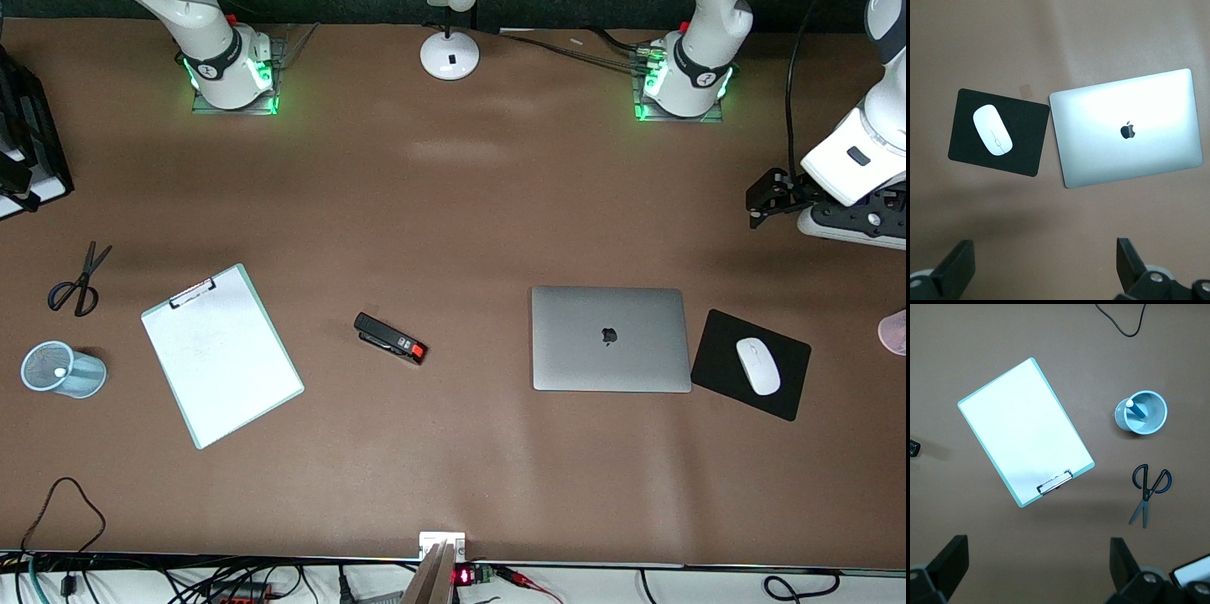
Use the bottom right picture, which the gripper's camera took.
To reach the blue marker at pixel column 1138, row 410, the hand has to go right.
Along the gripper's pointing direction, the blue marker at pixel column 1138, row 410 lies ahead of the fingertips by 37.2 centimetres.
